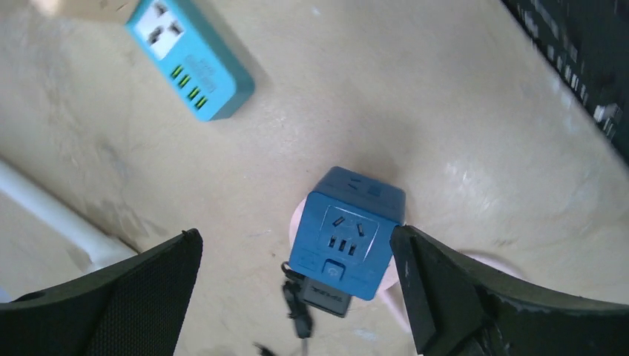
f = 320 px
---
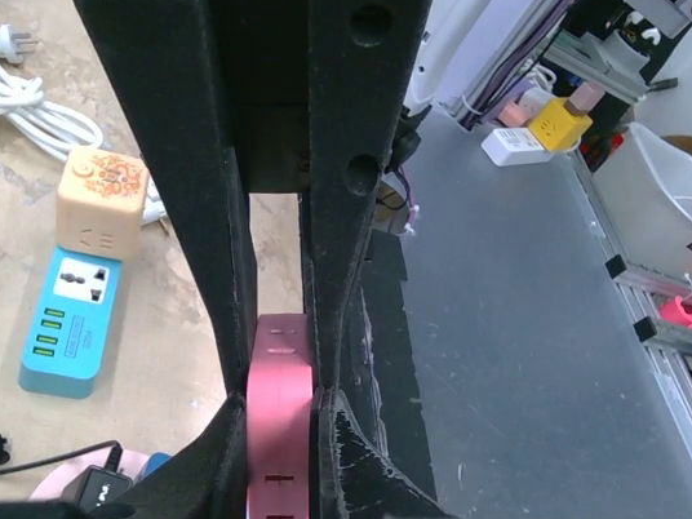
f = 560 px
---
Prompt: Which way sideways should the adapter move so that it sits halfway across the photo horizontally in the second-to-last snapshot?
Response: Right.

